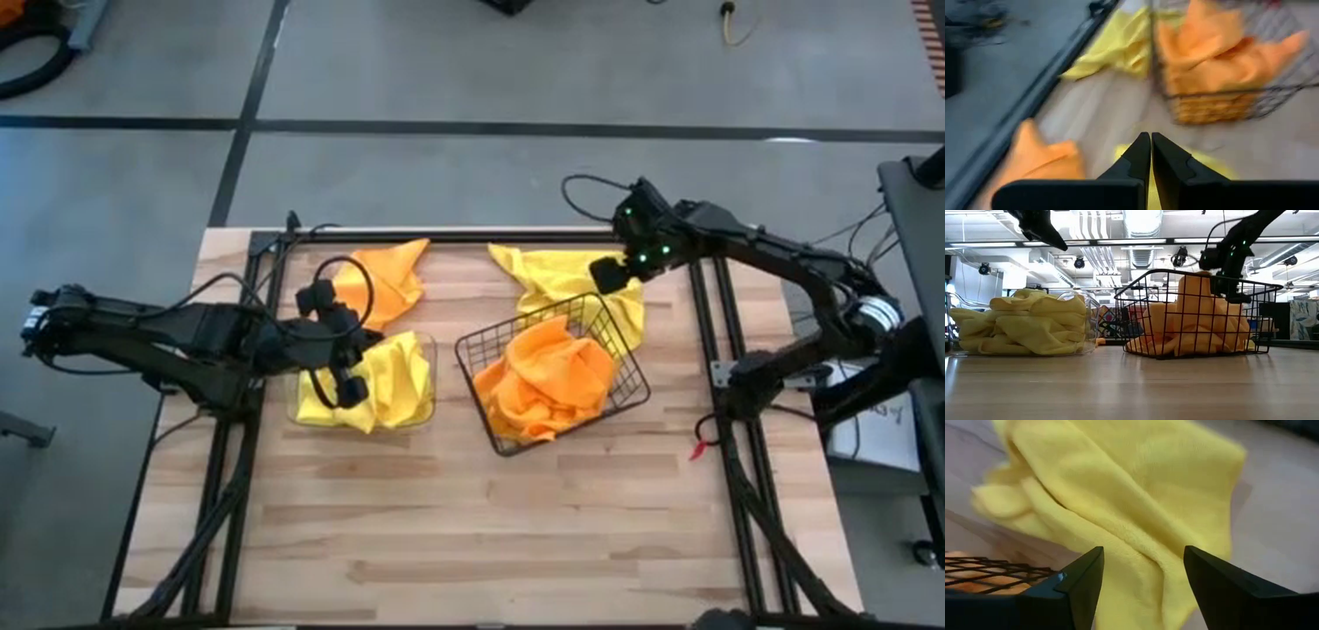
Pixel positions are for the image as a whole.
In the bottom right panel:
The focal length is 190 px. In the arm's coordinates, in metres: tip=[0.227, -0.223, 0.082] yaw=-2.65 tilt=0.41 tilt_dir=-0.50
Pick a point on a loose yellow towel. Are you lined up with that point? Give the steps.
Loose yellow towel: pixel (1138, 489)
Spot straight below the gripper: (1159, 542)
Offset right in the picture ≈ -0.018 m
Offset up in the picture ≈ 0.048 m
Picture right, in the arm's axes = (cos(yaw), sin(yaw)) = (cos(-2.65), sin(-2.65)) = (-0.882, -0.472)
Picture up, in the arm's axes = (-sin(yaw), cos(yaw)) = (0.472, -0.882)
Move = offset right · picture right + offset up · picture up = -0.018 · (-0.882, -0.472) + 0.048 · (0.472, -0.882) = (0.039, -0.034) m
Goal = tip + move = (0.227, -0.223) + (0.039, -0.034) = (0.266, -0.257) m
Distance to move = √(0.039² + (-0.034)²) = 0.052 m
Lined up (within 0.02 m)? 0.052 ≥ 0.02, so no
